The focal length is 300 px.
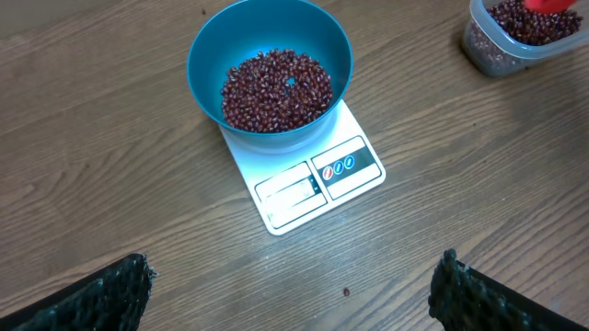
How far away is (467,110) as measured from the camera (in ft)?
1.286

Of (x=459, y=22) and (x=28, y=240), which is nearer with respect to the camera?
(x=28, y=240)

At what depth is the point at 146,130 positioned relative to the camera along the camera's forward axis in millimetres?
394

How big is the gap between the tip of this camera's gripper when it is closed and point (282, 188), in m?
0.249

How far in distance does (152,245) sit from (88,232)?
81 mm

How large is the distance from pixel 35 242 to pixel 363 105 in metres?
0.436

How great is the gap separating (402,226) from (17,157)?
0.494 meters

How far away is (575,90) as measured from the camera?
398 mm

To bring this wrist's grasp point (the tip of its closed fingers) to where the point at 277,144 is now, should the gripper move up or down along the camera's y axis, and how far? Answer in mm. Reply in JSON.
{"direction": "up", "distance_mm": 56}

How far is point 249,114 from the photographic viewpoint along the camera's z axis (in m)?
0.337

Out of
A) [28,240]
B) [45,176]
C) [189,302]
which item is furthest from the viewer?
[45,176]

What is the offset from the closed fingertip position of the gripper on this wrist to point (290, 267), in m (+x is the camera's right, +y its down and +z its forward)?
(-0.005, 0.079, 0.239)

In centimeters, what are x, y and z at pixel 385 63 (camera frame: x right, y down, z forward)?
(12.5, -14.4, 41.9)

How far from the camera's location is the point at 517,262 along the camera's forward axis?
330mm

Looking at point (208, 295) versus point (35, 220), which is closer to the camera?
point (208, 295)

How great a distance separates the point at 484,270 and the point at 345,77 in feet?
0.859

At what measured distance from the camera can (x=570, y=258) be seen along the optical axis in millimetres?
331

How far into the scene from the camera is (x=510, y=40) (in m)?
0.336

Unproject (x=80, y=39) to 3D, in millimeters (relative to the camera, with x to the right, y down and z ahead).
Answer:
(-325, -191, 446)

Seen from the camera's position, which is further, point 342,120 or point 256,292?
point 342,120

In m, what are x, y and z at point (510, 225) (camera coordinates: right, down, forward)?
(0.249, 0.069, 0.343)

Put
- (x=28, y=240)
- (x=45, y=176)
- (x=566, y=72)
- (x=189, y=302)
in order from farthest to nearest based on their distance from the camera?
(x=566, y=72) → (x=45, y=176) → (x=28, y=240) → (x=189, y=302)

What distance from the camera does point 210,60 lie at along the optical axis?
0.335 metres

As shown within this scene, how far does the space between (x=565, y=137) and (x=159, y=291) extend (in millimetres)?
527

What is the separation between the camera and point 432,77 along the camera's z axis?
0.410 meters

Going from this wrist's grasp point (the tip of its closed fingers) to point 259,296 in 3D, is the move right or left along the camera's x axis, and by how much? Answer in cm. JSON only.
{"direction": "left", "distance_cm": 3.8}

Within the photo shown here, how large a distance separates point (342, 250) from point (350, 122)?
15.2 centimetres
